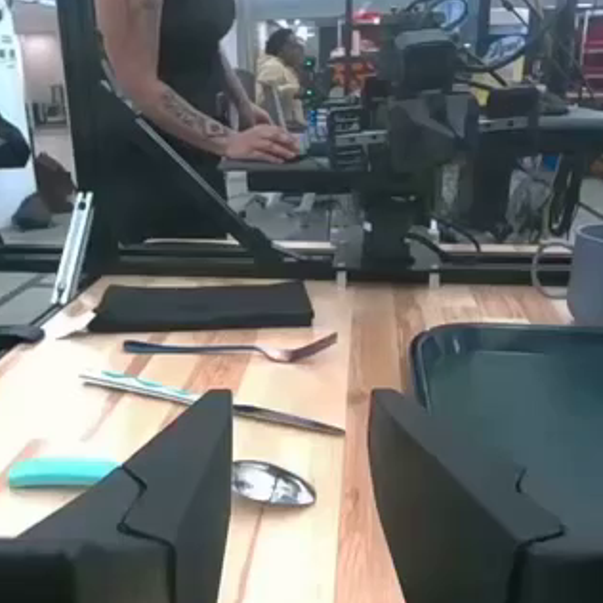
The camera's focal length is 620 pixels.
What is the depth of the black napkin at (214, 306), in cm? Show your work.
Real span: about 22.4 cm
Opposite edges: (95, 310), (309, 303)
Span in pixels = sqrt((309 - 95)^2 + (310 - 303)^2) = 214 px
Depth = focal length * real span / span in pixels = 620 * 22.4 / 214 = 64.9 cm
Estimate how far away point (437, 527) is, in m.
0.077
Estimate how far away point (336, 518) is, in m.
0.351
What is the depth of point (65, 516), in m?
0.063
